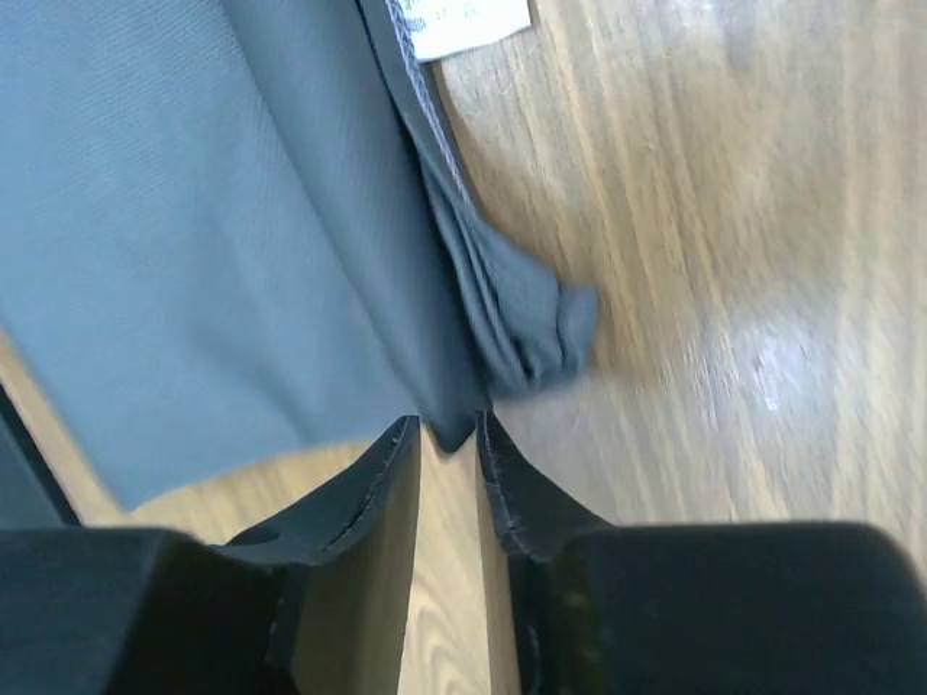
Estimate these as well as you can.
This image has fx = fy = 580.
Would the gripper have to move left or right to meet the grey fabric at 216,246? left
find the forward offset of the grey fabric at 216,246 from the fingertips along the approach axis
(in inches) 2.3
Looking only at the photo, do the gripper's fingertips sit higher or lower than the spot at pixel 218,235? lower
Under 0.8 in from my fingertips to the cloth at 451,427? yes
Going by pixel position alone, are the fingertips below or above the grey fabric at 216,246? below
